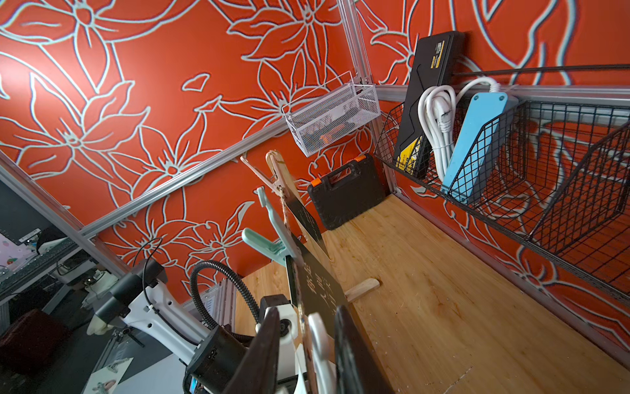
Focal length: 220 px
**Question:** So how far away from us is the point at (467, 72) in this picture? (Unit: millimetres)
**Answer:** approx. 374 millimetres

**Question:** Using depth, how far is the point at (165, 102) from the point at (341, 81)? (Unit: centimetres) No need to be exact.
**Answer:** approx. 54 centimetres

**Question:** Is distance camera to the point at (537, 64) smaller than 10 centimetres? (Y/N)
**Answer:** N

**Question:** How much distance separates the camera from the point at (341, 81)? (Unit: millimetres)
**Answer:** approx. 734 millimetres

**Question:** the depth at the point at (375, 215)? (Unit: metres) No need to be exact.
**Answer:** approx. 0.84 metres

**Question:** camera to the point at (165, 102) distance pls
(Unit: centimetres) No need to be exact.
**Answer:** approx. 63 centimetres

